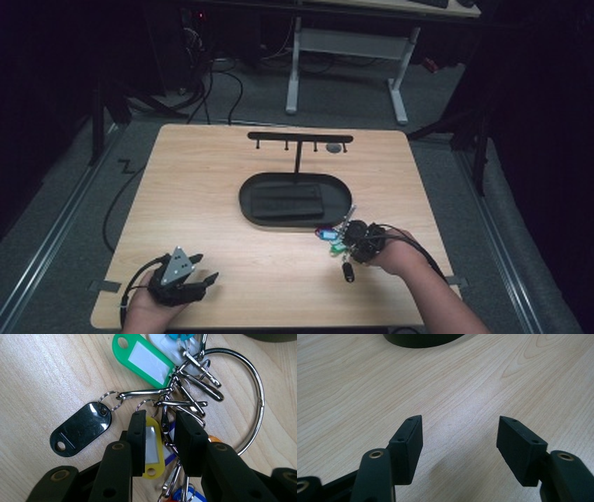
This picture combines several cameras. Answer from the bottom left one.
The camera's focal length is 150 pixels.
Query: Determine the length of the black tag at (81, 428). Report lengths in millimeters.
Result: 49mm
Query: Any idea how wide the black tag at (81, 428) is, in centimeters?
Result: 2.2cm
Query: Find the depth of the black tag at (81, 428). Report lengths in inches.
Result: 4.1in
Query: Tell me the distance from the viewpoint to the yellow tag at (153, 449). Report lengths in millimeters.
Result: 95mm
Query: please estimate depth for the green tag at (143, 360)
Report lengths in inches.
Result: 4.0in
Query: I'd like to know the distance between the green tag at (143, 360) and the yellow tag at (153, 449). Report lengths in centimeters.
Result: 5.8cm
